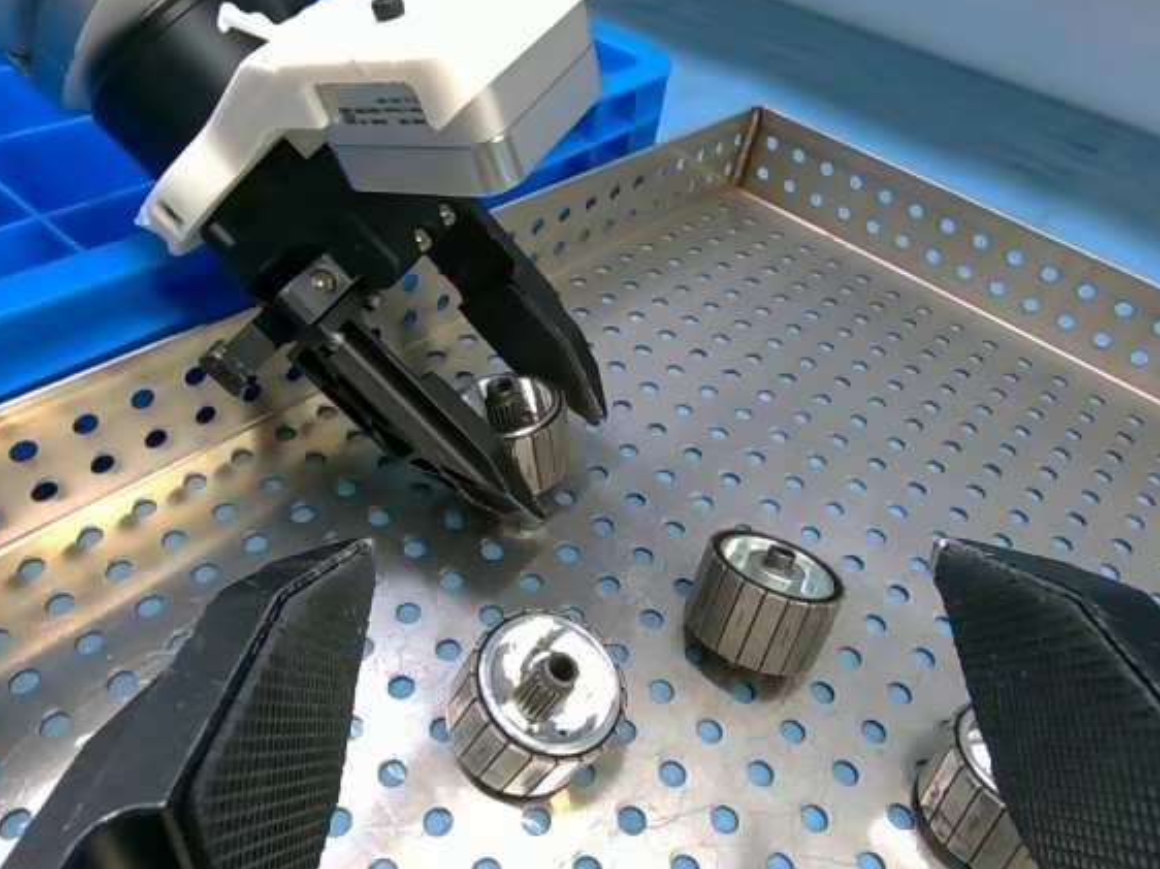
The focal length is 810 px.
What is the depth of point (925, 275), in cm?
36.6
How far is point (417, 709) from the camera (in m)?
0.19
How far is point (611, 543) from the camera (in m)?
0.24
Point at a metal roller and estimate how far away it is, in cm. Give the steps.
Pixel: (764, 597)
Opposite edges: (696, 578), (827, 628)
Apparent span = sqrt((827 - 696)**2 + (628 - 578)**2) = 140 px
Real span ~ 3.3 cm
Distance = focal length * real span / apparent span = 810 * 3.3 / 140 = 19.1 cm
